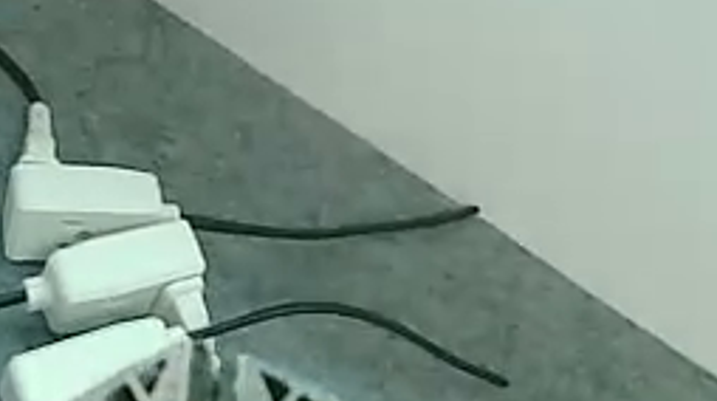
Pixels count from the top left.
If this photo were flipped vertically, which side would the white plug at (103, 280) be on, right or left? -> left
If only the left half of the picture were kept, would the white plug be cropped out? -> no
